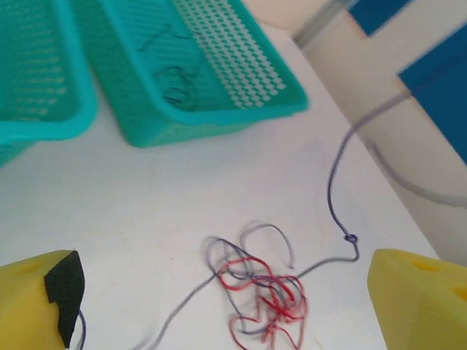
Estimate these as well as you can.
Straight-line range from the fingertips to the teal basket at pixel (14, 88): 291 mm.
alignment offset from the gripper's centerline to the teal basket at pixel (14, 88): 184 mm left and 22 mm down.
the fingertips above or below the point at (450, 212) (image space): Below.
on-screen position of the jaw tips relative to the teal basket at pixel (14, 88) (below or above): Below.
